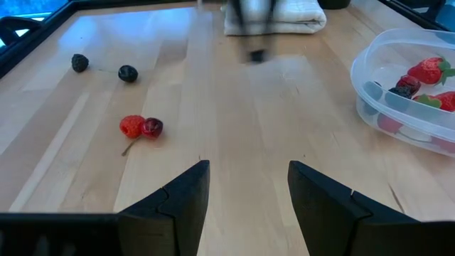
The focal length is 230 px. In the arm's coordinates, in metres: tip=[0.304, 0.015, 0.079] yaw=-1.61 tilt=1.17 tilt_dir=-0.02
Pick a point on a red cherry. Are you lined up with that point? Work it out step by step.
Red cherry: pixel (152, 125)
Where the gripper would land, going straight down: (250, 242)
Gap right in the picture: about -0.095 m
Gap up in the picture: about 0.111 m
Picture right, in the arm's axes = (cos(yaw), sin(yaw)) = (cos(-1.61), sin(-1.61)) = (-0.039, -0.999)
Picture up, in the arm's axes = (-sin(yaw), cos(yaw)) = (0.999, -0.039)
Move = gap right * picture right + gap up * picture up = -0.095 * (-0.039, -0.999) + 0.111 * (0.999, -0.039) = (0.115, 0.091) m
Target = tip + move = (0.304, 0.015) + (0.115, 0.091) = (0.419, 0.106) m
Length of the move = sqrt(0.115^2 + 0.091^2) = 0.147 m
Lined up (within 0.02 m)? 0.147 >= 0.02, so no
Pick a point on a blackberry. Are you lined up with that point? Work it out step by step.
Blackberry: pixel (79, 61)
Where the gripper would land, going straight down: (250, 242)
Gap right in the picture: about -0.241 m
Gap up in the picture: about 0.257 m
Picture right, in the arm's axes = (cos(yaw), sin(yaw)) = (cos(-1.61), sin(-1.61)) = (-0.039, -0.999)
Picture up, in the arm's axes = (-sin(yaw), cos(yaw)) = (0.999, -0.039)
Move = gap right * picture right + gap up * picture up = -0.241 * (-0.039, -0.999) + 0.257 * (0.999, -0.039) = (0.266, 0.231) m
Target = tip + move = (0.304, 0.015) + (0.266, 0.231) = (0.570, 0.246) m
Length of the move = sqrt(0.266^2 + 0.231^2) = 0.352 m
Lined up (within 0.02 m)? 0.352 >= 0.02, so no
